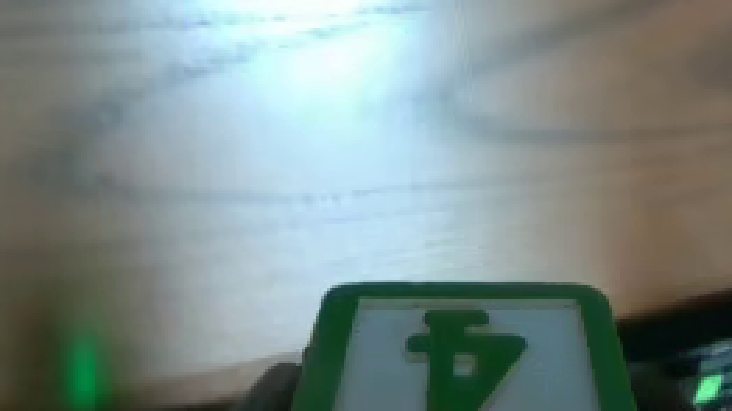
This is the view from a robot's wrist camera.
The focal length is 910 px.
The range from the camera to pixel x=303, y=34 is 24.7 cm.
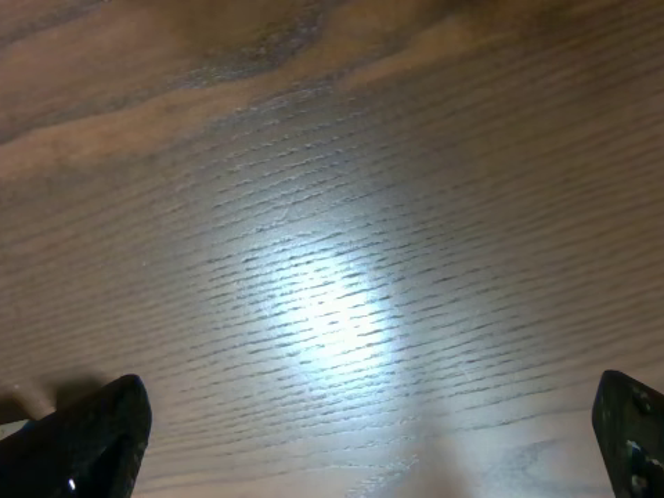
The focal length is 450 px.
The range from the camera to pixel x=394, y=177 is 16.1 cm.
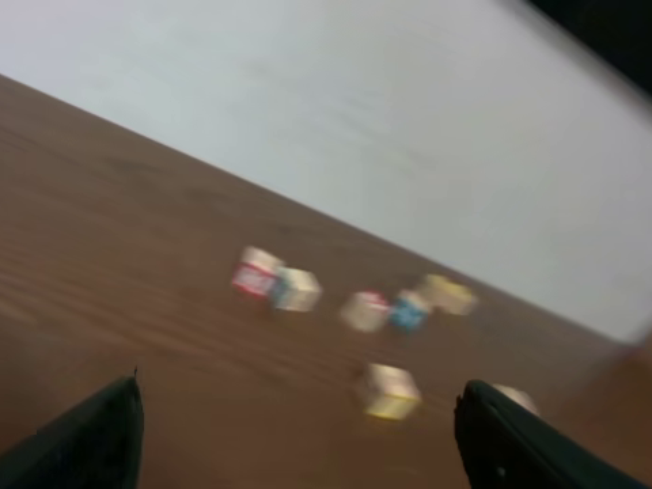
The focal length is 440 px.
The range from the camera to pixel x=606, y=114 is 68.0 cm.
